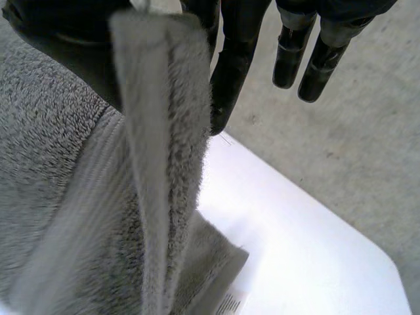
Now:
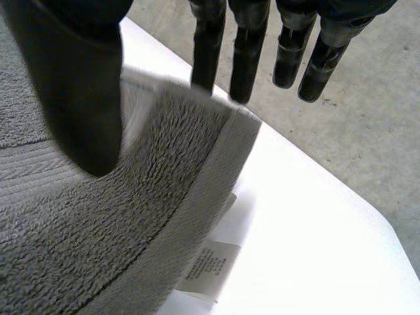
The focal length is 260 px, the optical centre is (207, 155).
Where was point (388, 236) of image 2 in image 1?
out of view
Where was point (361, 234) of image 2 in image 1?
out of view
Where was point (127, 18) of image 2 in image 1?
hidden
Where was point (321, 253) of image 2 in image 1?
out of view
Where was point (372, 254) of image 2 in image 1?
out of view
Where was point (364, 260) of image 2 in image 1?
out of view
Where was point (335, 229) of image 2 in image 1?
out of view
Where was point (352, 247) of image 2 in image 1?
out of view
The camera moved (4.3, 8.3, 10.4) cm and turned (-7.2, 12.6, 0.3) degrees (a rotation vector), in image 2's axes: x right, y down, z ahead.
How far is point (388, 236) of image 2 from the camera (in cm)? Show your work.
In image 1: out of view, so can't triangulate
Estimated depth: about 42.6 cm
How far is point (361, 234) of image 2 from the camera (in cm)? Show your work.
In image 1: out of view, so can't triangulate
Estimated depth: about 36.8 cm
